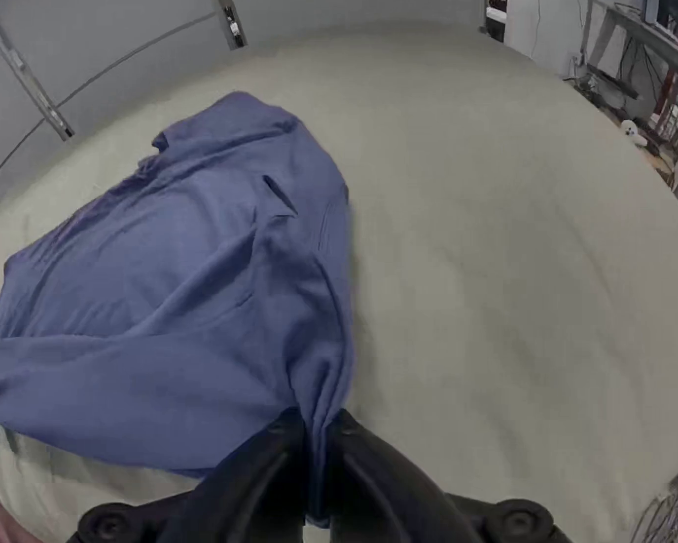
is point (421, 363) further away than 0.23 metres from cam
Nope.
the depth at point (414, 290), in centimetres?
20.0 centimetres.
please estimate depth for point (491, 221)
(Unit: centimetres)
22.3 centimetres.
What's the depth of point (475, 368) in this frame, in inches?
6.6 inches.
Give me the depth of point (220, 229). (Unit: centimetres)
20.3 centimetres.
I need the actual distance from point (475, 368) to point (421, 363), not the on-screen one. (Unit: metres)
0.038 metres.
